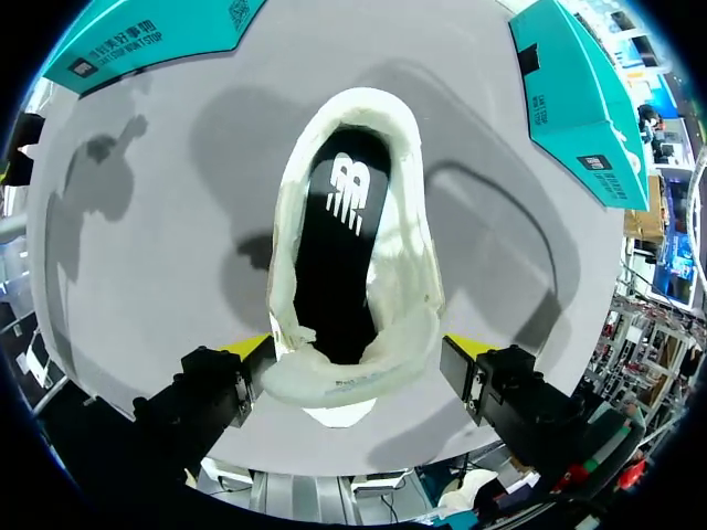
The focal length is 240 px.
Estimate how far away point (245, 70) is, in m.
0.168
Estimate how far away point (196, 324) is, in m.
0.201
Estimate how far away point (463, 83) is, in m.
0.212
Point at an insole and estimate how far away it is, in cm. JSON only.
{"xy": [349, 176], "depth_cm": 16.6}
